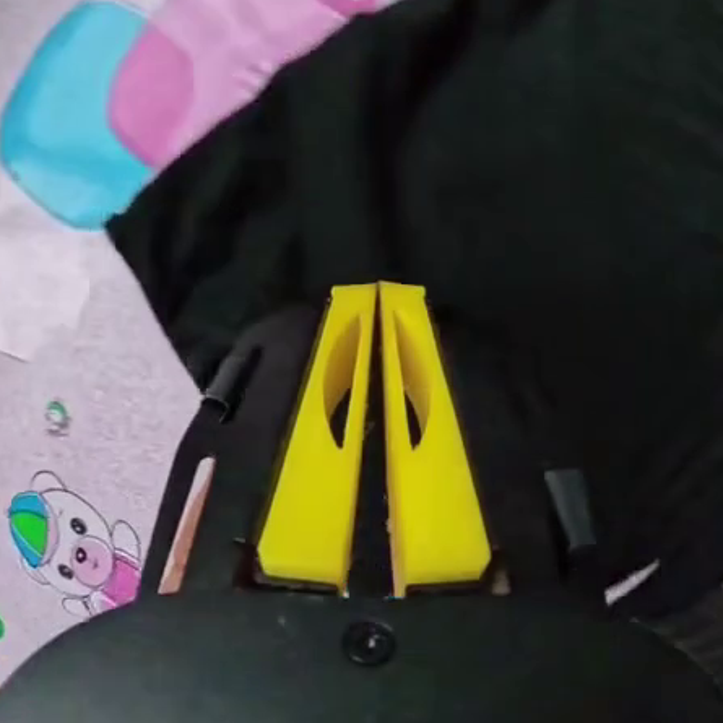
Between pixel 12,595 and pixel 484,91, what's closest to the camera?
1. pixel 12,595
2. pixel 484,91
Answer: 2. pixel 484,91
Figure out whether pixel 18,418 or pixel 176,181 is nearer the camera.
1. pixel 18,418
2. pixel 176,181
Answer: 2. pixel 176,181
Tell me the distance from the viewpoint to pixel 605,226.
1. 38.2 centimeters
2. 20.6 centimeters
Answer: 2. 20.6 centimeters
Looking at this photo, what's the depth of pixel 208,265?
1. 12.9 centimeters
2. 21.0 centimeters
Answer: 2. 21.0 centimeters
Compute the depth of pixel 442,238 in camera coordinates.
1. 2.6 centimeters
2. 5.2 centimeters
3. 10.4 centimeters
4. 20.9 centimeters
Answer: 4. 20.9 centimeters
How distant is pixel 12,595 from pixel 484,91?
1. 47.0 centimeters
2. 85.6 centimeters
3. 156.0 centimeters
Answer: 1. 47.0 centimeters
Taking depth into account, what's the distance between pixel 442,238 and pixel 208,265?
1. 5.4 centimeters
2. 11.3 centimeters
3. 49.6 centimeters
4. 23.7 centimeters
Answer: 2. 11.3 centimeters
